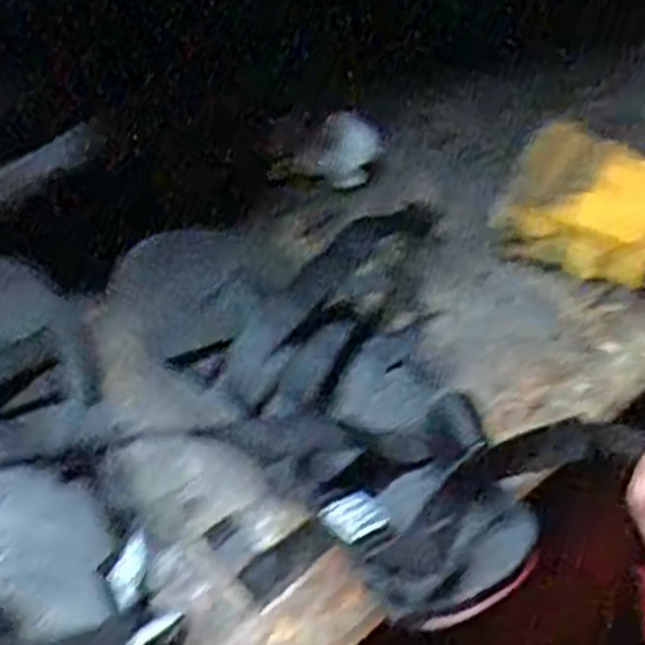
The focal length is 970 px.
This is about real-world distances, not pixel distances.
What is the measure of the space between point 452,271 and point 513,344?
54mm

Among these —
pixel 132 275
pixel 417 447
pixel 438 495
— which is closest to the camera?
pixel 438 495

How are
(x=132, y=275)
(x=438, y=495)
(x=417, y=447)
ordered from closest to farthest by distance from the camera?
(x=438, y=495) < (x=417, y=447) < (x=132, y=275)

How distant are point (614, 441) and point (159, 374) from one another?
21.9 centimetres

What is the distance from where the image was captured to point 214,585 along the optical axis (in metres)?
0.449

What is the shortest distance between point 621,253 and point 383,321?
0.142m

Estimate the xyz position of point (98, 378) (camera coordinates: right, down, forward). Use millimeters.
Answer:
(-112, 28, 483)

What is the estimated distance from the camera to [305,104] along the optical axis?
0.563 m

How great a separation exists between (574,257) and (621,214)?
3.4 centimetres

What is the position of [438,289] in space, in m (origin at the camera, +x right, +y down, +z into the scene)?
(0.064, -0.018, 0.534)

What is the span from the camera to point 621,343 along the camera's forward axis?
0.534m

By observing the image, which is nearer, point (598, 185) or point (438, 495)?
point (438, 495)

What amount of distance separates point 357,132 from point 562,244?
0.137 m

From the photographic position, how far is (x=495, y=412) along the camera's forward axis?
50.2cm

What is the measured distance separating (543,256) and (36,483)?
11.78 inches

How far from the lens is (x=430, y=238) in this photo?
1.791 ft

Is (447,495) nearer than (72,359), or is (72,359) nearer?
(447,495)

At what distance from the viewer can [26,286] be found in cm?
48.5

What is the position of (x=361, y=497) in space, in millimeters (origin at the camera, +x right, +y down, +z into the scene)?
(17, 78, 432)

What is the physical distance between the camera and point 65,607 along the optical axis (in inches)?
16.22

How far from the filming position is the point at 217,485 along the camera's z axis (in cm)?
47.1

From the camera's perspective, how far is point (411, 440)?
45.8 centimetres
